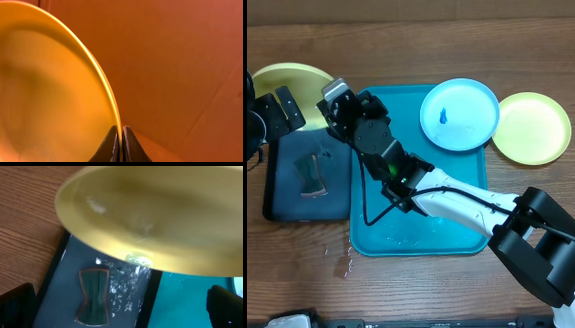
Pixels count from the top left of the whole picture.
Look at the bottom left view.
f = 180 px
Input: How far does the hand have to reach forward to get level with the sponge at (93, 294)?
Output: 16.4 cm
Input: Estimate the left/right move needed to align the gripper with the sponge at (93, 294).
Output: left: 5.1 cm
